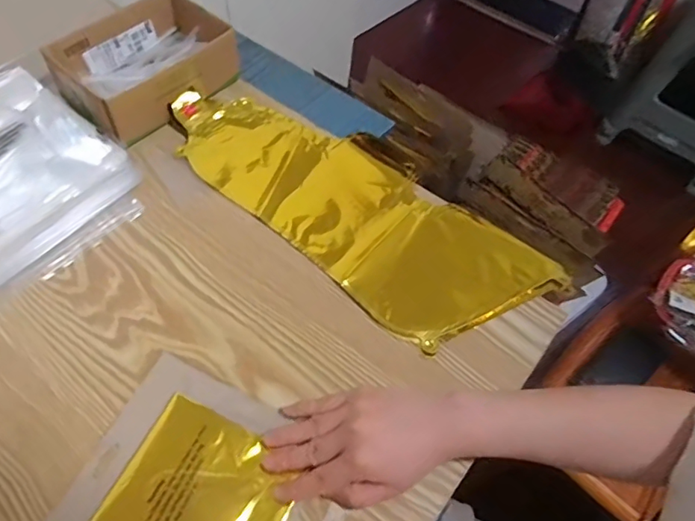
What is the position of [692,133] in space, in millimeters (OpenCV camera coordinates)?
(1133, -421, 1853)

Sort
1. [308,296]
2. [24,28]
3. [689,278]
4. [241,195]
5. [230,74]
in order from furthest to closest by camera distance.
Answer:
[689,278] > [24,28] > [230,74] > [241,195] > [308,296]

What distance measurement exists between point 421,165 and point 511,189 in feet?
0.50

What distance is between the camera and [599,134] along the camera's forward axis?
76.25 inches

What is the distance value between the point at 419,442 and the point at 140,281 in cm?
29.4

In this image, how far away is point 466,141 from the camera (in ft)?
2.66

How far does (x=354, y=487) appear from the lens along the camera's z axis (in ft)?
1.31

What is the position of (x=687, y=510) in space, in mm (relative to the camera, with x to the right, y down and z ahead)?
(215, 159, 357)

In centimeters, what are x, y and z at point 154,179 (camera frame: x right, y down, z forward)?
(-21.0, -8.8, 56.0)

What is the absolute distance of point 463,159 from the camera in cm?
81.2

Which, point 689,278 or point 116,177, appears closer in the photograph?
point 116,177

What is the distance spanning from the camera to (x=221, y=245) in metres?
0.53

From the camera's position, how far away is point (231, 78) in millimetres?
642

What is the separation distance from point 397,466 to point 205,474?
14.7cm

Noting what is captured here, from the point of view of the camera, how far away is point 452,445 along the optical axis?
411 mm

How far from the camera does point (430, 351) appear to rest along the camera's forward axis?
0.48 meters

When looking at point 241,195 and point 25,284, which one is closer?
point 25,284

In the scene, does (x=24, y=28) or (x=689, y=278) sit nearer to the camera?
(x=24, y=28)

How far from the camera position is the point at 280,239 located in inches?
21.17

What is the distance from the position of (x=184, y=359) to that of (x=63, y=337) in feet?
0.37

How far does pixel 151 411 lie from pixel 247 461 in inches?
3.58

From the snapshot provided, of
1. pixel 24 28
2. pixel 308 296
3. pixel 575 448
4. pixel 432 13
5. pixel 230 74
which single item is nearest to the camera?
pixel 575 448

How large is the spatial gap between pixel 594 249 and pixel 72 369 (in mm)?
721
